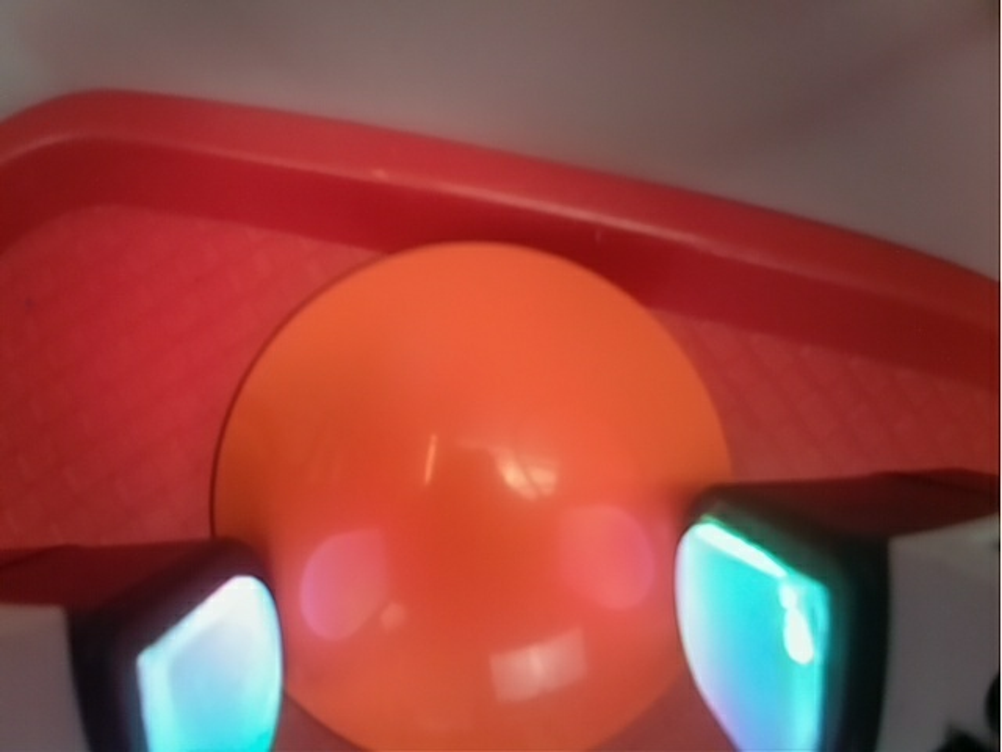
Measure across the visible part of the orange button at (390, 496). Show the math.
Actual span ≈ 6.4 cm
Edge pixels: (215, 496), (688, 496)
Span in the image = 688 − 215 = 473 px
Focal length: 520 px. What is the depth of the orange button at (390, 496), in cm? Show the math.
Depth = focal length × actual span ÷ span in the image = 520 × 6.4 ÷ 473 = 7.0 cm
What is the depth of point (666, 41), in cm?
8.2
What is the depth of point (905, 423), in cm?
10.6
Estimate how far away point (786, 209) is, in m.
0.10
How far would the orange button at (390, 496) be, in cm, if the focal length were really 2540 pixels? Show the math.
Depth = focal length × actual span ÷ span in the image = 2540 × 6.4 ÷ 473 = 34.4 cm
